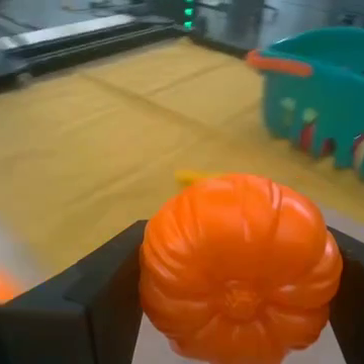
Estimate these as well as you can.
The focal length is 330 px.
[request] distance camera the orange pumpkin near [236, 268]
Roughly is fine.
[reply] about 8 cm
